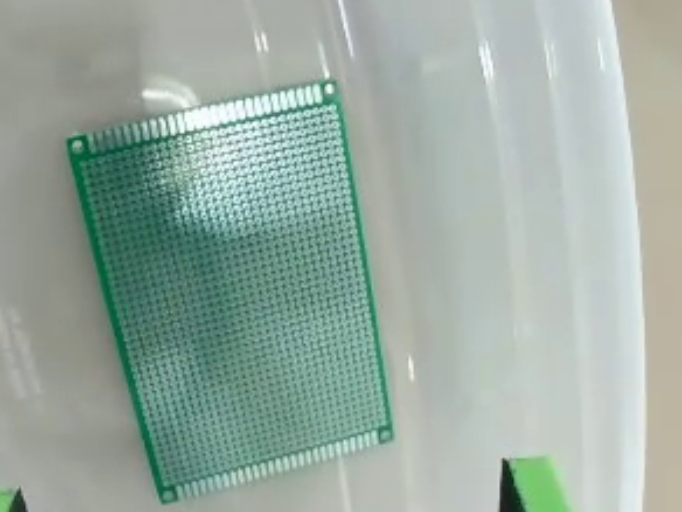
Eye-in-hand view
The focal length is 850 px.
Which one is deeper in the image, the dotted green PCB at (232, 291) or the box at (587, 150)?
The dotted green PCB lies farther out.
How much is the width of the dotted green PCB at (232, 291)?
That'd be about 80 millimeters.
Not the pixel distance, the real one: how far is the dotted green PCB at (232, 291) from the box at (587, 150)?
Best guess: 122 millimeters.
